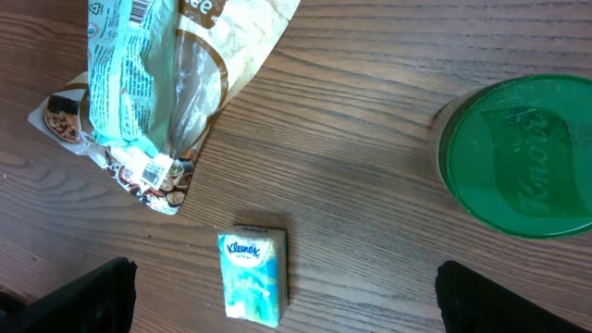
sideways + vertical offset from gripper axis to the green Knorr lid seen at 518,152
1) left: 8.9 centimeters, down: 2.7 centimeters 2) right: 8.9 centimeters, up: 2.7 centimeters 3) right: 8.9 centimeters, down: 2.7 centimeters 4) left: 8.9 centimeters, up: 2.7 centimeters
2
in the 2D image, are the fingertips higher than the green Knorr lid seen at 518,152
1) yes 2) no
2
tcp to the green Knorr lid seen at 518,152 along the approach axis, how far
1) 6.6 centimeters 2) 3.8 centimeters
2
